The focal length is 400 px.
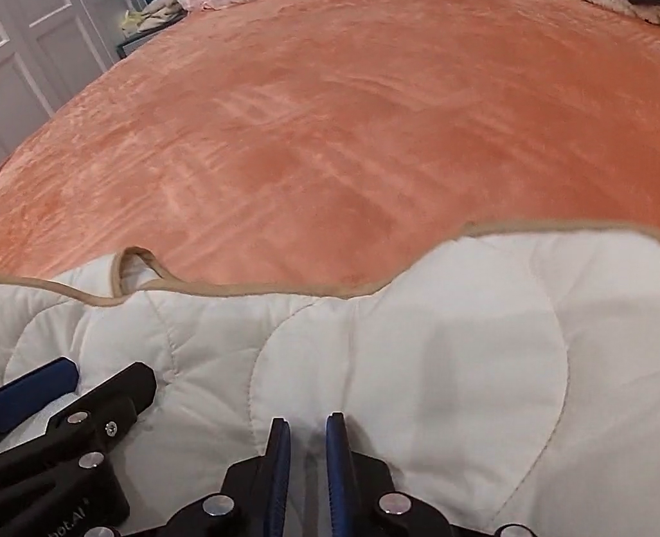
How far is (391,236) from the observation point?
0.625 ft

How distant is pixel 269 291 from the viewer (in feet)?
0.55

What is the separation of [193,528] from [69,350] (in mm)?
144

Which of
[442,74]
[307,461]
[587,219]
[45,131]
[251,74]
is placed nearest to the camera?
[307,461]

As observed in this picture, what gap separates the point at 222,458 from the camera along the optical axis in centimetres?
11.8

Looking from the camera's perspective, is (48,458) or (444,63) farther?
(444,63)

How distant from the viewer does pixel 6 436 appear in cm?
11.6

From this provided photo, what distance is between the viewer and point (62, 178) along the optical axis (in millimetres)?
366

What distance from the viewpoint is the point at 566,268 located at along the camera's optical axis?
149mm

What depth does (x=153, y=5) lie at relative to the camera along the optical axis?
1373 mm

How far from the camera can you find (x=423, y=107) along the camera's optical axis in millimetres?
275

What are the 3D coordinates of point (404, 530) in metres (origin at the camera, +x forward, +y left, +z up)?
(0.062, -0.015, -0.049)

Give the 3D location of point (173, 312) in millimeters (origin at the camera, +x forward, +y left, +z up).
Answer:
(165, 69, -18)

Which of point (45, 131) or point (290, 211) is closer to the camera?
point (290, 211)

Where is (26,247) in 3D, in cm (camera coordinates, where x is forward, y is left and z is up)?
(28.5, 27.5, 3.0)

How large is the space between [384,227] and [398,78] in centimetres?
19.6

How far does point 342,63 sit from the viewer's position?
1.229ft

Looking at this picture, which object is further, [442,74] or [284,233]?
[442,74]

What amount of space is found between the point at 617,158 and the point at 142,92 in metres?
0.58

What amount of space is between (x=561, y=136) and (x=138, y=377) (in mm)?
279

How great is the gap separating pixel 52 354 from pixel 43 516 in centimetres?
12.7

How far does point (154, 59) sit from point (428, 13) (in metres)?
0.53

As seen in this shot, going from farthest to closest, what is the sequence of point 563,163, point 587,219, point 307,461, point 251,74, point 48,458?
1. point 251,74
2. point 563,163
3. point 587,219
4. point 307,461
5. point 48,458
